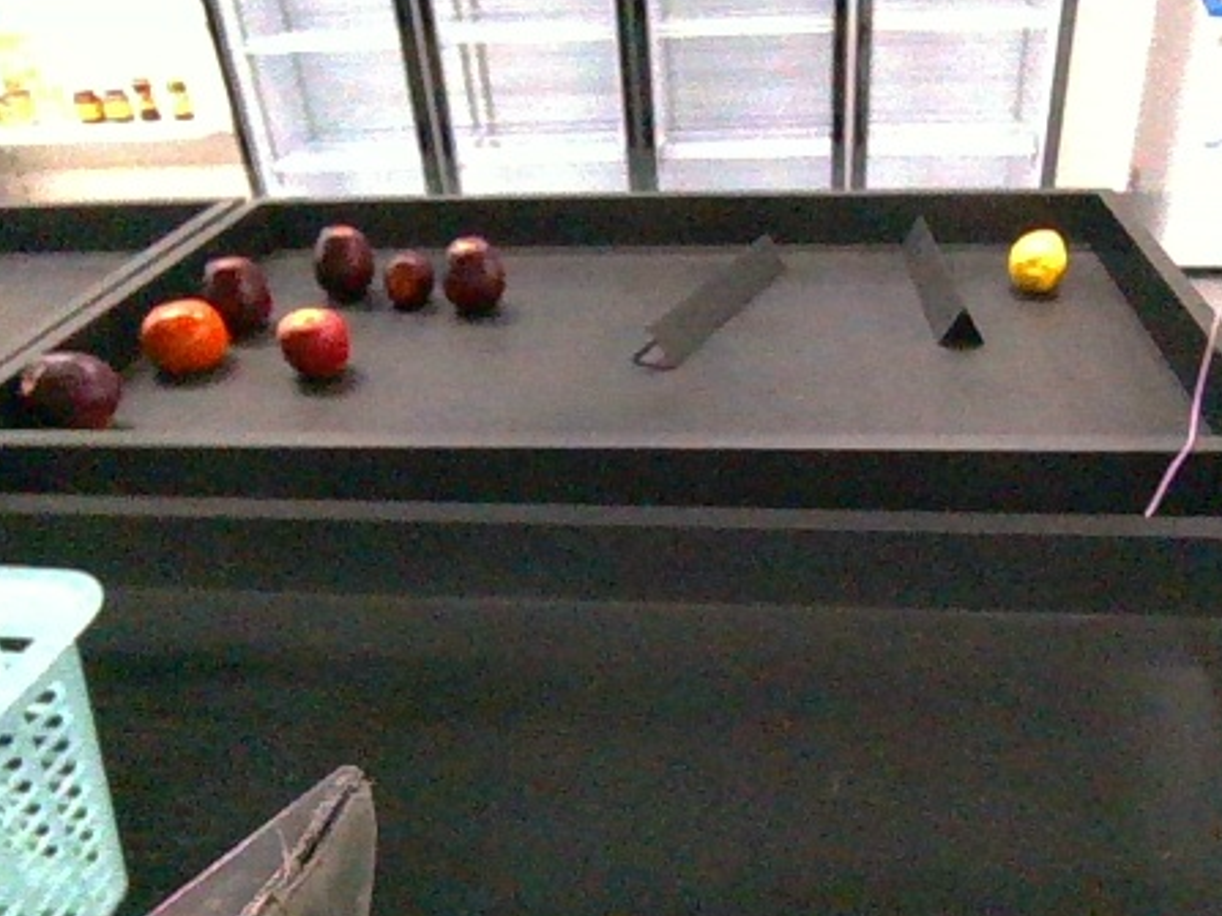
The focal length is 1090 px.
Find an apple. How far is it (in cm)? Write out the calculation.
Location: (313, 337)
Endpoints: (313, 307), (313, 378)
Span in pixels = 378 - 307 = 71 px
True span ≈ 7.7 cm
Distance from the camera = focal length · true span / span in pixels = 1090 · 7.7 / 71 = 118.2 cm
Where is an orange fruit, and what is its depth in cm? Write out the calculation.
Location: (187, 337)
Endpoints: (184, 299), (184, 373)
Span in pixels = 373 - 299 = 74 px
True span ≈ 8.2 cm
Distance from the camera = focal length · true span / span in pixels = 1090 · 8.2 / 74 = 120.8 cm
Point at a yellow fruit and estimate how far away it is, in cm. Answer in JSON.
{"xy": [1037, 258], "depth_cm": 127.1}
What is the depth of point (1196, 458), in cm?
82.4
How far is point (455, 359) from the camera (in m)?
1.20
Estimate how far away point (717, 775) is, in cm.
67.3
